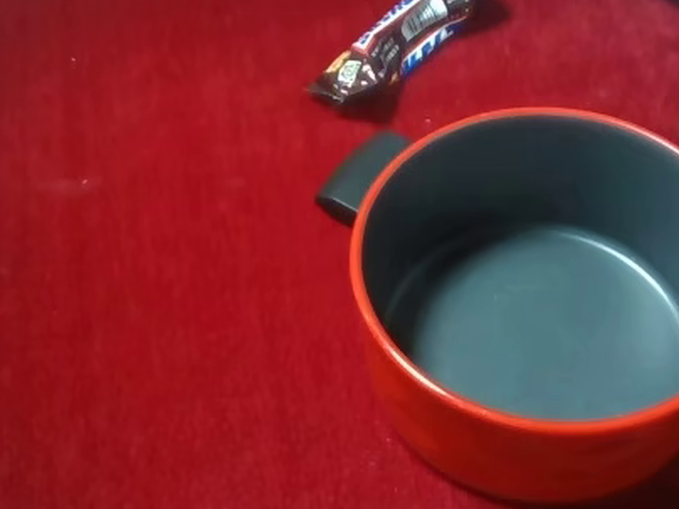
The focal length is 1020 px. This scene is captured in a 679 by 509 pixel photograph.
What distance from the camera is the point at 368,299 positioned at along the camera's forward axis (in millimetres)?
349

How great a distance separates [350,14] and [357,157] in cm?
15.7

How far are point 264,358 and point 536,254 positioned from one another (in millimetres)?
122

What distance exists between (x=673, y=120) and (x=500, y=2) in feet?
0.37

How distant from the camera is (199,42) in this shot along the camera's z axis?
0.52 meters

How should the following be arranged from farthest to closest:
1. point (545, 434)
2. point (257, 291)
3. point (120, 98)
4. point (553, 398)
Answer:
point (120, 98) → point (257, 291) → point (553, 398) → point (545, 434)

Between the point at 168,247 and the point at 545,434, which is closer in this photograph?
the point at 545,434

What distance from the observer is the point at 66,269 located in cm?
44.3

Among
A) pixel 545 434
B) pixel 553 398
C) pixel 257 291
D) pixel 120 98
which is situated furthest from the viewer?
pixel 120 98

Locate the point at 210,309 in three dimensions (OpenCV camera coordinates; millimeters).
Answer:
(-54, 23, 427)

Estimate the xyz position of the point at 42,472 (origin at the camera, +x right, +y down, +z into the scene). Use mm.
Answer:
(-112, 83, 388)

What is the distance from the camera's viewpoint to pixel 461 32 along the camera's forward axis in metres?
0.52

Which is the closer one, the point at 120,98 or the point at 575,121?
the point at 575,121

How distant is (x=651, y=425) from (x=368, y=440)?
0.375 ft

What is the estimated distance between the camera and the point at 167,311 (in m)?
0.43

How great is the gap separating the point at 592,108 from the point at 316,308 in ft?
0.55

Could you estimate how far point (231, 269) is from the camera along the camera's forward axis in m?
0.44

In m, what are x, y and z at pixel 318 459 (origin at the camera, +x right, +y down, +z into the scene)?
(-0.008, 0.078, 0.384)

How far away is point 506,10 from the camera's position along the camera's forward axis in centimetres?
52.3

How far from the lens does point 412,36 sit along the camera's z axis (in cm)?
50.3

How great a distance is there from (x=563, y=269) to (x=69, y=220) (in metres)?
0.22

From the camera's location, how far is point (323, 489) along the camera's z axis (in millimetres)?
377
